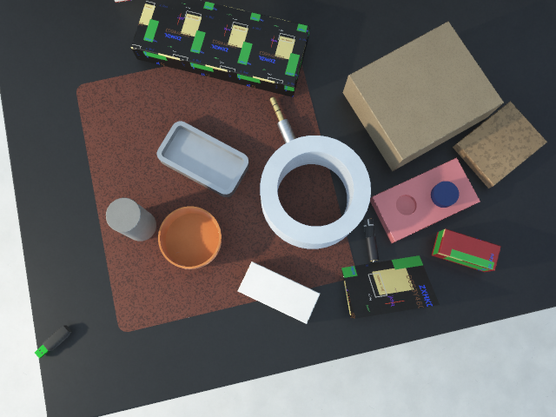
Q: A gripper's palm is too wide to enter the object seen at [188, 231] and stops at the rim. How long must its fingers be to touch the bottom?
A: 21mm
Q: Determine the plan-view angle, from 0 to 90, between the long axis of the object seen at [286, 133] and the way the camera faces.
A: 26 deg
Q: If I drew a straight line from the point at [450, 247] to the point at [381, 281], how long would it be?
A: 77mm
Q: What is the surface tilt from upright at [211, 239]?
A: 90 deg
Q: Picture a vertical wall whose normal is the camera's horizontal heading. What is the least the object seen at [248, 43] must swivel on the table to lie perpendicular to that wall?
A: 79 deg
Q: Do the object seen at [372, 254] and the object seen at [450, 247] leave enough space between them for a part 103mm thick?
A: Nope
